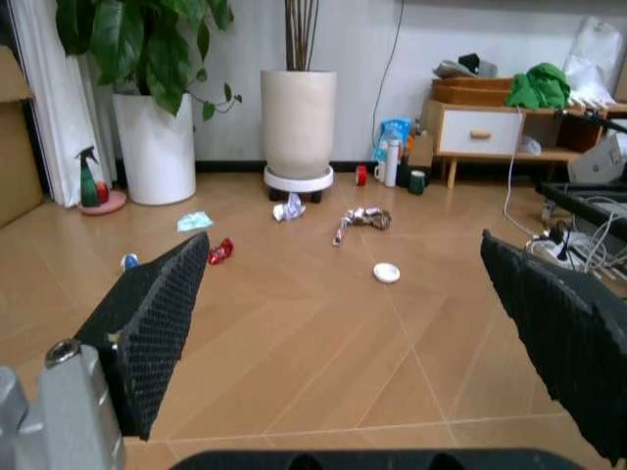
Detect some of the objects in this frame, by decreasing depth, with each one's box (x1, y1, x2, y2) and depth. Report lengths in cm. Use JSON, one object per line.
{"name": "white bottle", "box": [384, 139, 401, 187], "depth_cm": 193.3}
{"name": "green cloth", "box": [506, 63, 570, 109], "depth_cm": 186.9}
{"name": "wooden cabinet", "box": [422, 101, 602, 188], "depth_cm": 186.3}
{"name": "white plant pot", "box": [114, 94, 196, 205], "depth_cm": 155.1}
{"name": "white plant pot", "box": [261, 71, 337, 179], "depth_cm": 154.2}
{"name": "crumpled white paper", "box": [272, 193, 306, 222], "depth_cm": 153.6}
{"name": "green spray bottle", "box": [76, 146, 100, 208], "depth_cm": 151.9}
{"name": "red crushed can", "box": [208, 238, 234, 265], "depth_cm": 119.0}
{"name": "white round lid", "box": [373, 262, 401, 284], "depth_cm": 114.6}

